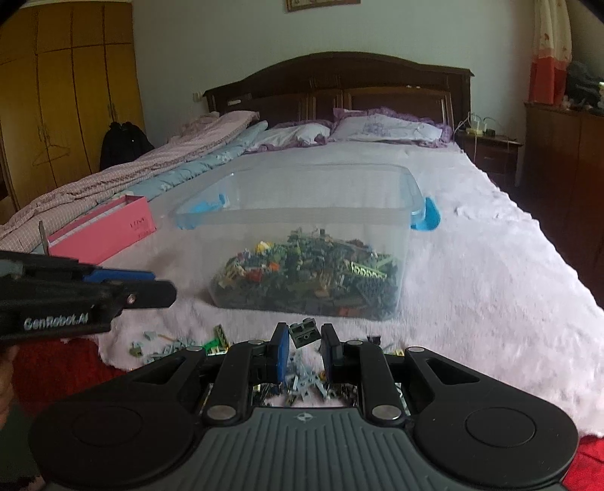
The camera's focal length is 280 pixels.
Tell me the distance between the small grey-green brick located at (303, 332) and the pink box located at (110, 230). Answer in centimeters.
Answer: Roughly 61.3 cm.
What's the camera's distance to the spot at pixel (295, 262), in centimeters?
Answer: Roughly 30.1 cm.
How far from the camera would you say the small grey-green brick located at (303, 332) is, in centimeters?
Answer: Roughly 14.8 cm.
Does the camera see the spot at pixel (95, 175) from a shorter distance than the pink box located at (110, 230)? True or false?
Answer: False.
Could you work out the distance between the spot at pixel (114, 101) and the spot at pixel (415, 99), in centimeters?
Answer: Roughly 270.1 cm.
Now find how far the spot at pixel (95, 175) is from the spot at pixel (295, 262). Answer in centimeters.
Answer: Roughly 105.1 cm.
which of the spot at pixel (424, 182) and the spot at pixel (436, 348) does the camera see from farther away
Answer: The spot at pixel (424, 182).
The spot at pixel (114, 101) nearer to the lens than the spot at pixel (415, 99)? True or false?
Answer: False.
